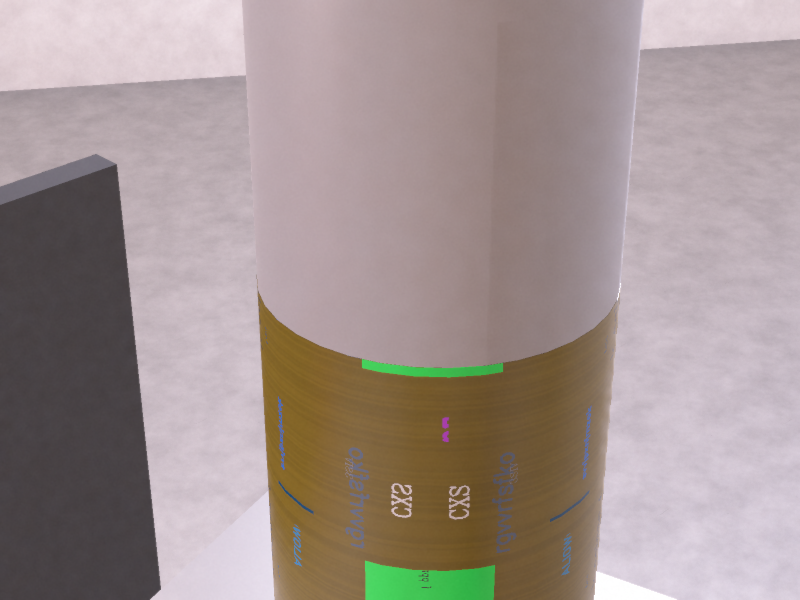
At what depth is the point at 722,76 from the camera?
12.410ft

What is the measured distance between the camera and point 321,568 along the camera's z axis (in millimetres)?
357

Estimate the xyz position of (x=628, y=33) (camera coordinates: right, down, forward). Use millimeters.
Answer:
(47, -55, 303)

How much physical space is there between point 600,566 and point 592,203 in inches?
71.83

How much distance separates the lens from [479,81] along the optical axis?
28.5cm

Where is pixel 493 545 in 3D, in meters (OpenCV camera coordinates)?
(0.022, 0.058, 0.343)

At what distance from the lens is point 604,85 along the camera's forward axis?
11.83 inches

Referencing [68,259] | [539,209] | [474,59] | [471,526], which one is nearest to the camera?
[474,59]

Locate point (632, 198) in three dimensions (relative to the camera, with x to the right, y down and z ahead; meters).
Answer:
(0.501, -0.219, 3.140)

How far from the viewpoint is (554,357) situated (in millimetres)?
324

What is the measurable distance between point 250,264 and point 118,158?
62.2cm

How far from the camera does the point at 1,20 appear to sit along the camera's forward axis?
3607mm

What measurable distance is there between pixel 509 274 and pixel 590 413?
5.3 centimetres

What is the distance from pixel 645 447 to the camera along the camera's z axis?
7.649ft

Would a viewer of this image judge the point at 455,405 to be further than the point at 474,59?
Yes

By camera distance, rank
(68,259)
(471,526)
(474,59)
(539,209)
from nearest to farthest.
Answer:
(474,59), (539,209), (471,526), (68,259)

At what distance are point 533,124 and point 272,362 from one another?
0.092 m

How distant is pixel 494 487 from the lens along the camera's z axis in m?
0.335

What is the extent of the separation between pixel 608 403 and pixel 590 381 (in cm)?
2.0

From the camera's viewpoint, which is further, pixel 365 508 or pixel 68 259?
pixel 68 259

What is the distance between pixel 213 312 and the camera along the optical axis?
8.891ft

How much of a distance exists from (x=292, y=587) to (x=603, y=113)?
14.9 centimetres

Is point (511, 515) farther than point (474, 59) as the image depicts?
Yes
